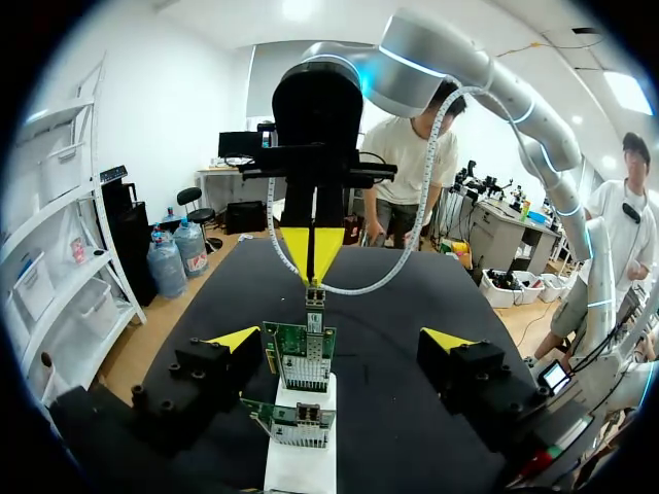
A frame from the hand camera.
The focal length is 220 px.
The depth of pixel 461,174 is 6.6 feet.
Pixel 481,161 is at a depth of 7.9 feet.
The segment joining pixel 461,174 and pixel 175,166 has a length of 10.2 feet.
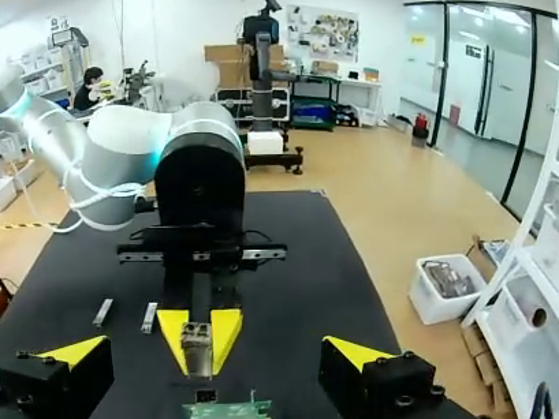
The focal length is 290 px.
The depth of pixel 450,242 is 6.1 feet.
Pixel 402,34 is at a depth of 11.1 feet.
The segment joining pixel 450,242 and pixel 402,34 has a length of 10.5 feet.
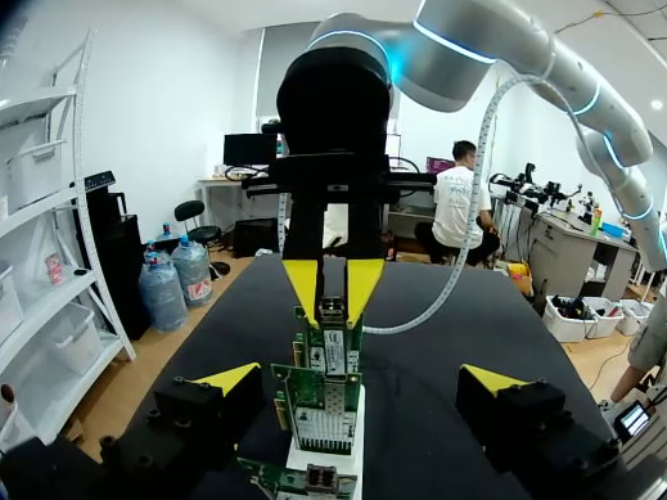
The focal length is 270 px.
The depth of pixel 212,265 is 7.5 feet.
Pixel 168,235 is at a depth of 6.1 feet.
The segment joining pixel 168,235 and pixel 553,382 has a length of 7.5 feet.
